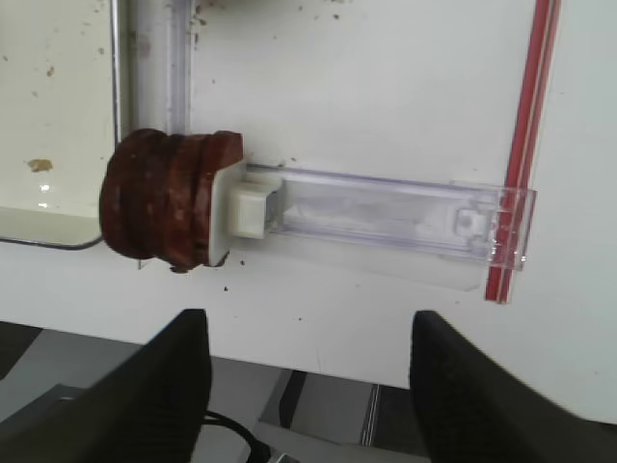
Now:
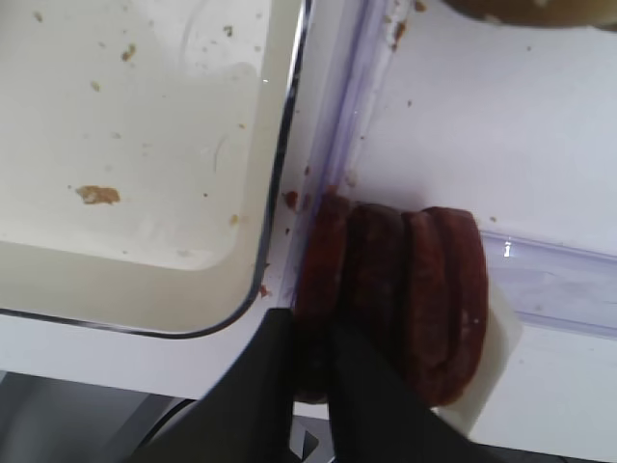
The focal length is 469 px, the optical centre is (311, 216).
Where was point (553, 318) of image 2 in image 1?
[363, 240]
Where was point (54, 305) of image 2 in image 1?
[3, 232]
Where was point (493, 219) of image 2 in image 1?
[293, 159]
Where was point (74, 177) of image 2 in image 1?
[26, 153]
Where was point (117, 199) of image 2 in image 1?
[51, 167]
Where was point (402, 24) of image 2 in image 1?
[197, 34]
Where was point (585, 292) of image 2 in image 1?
[378, 214]
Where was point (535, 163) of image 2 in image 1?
[305, 113]
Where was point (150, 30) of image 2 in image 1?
[61, 57]
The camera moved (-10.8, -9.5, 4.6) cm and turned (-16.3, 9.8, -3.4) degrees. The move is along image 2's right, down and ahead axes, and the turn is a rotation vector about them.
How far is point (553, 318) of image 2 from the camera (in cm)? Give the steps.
Match in image 1: (363, 240)
Lens distortion: small
Without the rotation = (363, 240) rotated by (16.3, -9.8, 3.4) degrees = (285, 105)
Parallax in x = 285 - 553 = -268 px
Pixels from centre = 285 - 311 = -26 px
Depth = (focal length * move right - pixels from centre * move ahead) / parallax = (469 * (-10.8) - (-26) * 4.6) / (-268) = (-5065.2 - (-119.6)) / (-268) = -4945.6 / (-268) = 18.5 cm
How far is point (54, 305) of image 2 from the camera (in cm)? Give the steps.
Match in image 1: (3, 232)
Lens distortion: small
Without the rotation = (3, 232) rotated by (16.3, -9.8, 3.4) degrees = (-141, 63)
Parallax in y = 63 - 305 = -242 px
Pixels from centre = 63 - 216 = -153 px
Depth = (focal length * move down - pixels from centre * move ahead) / parallax = (469 * (-9.5) - (-153) * 4.6) / (-242) = (-4455.5 - (-703.8)) / (-242) = -3751.7 / (-242) = 15.5 cm
